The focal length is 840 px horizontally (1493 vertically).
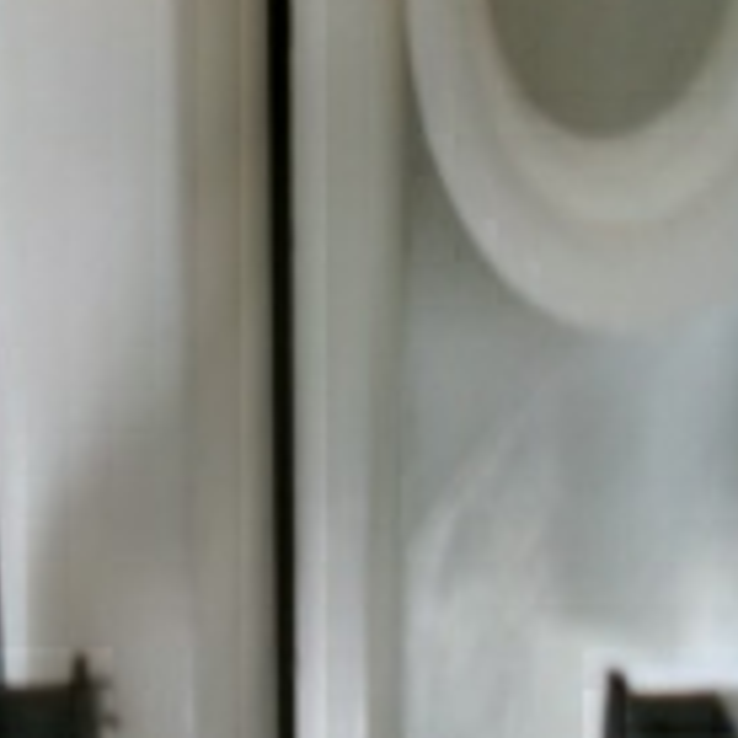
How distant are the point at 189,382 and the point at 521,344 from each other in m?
0.039

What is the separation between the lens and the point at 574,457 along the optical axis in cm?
9.8

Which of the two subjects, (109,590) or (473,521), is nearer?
(109,590)

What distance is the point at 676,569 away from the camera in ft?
0.322

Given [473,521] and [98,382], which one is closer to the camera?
[98,382]

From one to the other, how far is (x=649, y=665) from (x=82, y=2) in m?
0.074

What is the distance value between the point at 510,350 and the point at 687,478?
0.066 ft

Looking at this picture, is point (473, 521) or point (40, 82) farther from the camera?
point (473, 521)

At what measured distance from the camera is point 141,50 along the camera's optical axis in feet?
0.232

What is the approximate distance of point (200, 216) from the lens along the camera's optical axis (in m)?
0.075

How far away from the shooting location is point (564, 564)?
10.1 centimetres

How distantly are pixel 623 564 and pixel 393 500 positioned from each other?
26 mm

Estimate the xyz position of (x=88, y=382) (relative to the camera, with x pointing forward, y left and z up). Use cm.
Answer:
(7.7, 2.6, -0.1)

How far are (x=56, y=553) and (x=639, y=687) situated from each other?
66mm

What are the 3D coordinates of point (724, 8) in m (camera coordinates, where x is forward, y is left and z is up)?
(0.088, -0.036, 0.021)

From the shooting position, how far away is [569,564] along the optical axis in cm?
10.0

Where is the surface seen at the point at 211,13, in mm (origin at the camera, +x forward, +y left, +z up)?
(75, 14, 18)

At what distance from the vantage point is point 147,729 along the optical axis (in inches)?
3.27

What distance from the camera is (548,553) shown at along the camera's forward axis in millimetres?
101

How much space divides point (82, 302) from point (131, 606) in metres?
0.017

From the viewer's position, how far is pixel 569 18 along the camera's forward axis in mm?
90
